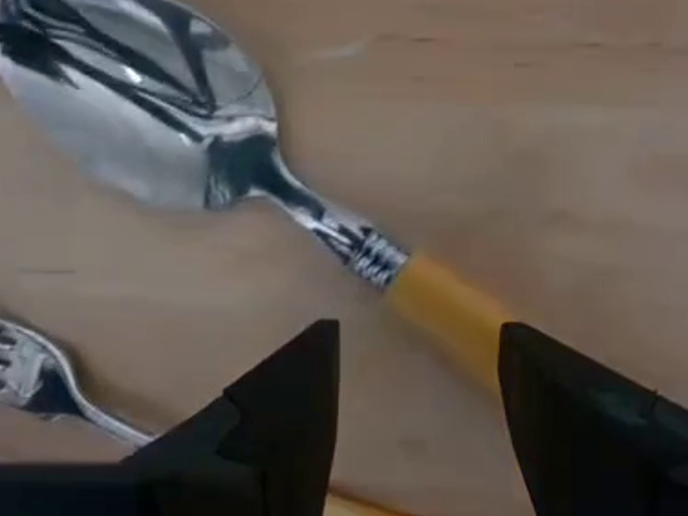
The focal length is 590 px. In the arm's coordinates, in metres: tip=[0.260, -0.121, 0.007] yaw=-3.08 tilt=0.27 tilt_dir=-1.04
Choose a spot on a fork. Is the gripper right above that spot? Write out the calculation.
Fork: pixel (28, 370)
Going straight down, the gripper lands at: (428, 334)
Gap right in the picture ≈ -0.098 m
Gap up in the picture ≈ -0.015 m
Picture right, in the arm's axes = (cos(yaw), sin(yaw)) = (cos(-3.08), sin(-3.08)) = (-0.998, -0.062)
Picture up, in the arm's axes = (-sin(yaw), cos(yaw)) = (0.062, -0.998)
Move = gap right · picture right + gap up · picture up = -0.098 · (-0.998, -0.062) + (-0.015) · (0.062, -0.998) = (0.097, 0.021) m
Target = tip + move = (0.260, -0.121) + (0.097, 0.021) = (0.357, -0.100) m
Length of the move = √(0.097² + 0.021²) = 0.099 m
Lined up (within 0.02 m)? 0.099 ≥ 0.02, so no
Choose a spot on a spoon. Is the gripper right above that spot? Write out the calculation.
Spoon: pixel (178, 125)
Going straight down, the gripper lands at: (428, 334)
Gap right in the picture ≈ -0.053 m
Gap up in the picture ≈ 0.043 m
Picture right, in the arm's axes = (cos(yaw), sin(yaw)) = (cos(-3.08), sin(-3.08)) = (-0.998, -0.062)
Picture up, in the arm's axes = (-sin(yaw), cos(yaw)) = (0.062, -0.998)
Move = gap right · picture right + gap up · picture up = -0.053 · (-0.998, -0.062) + 0.043 · (0.062, -0.998) = (0.056, -0.040) m
Target = tip + move = (0.260, -0.121) + (0.056, -0.040) = (0.316, -0.161) m
Length of the move = √(0.056² + (-0.040)²) = 0.069 m
Lined up (within 0.02 m)? 0.069 ≥ 0.02, so no
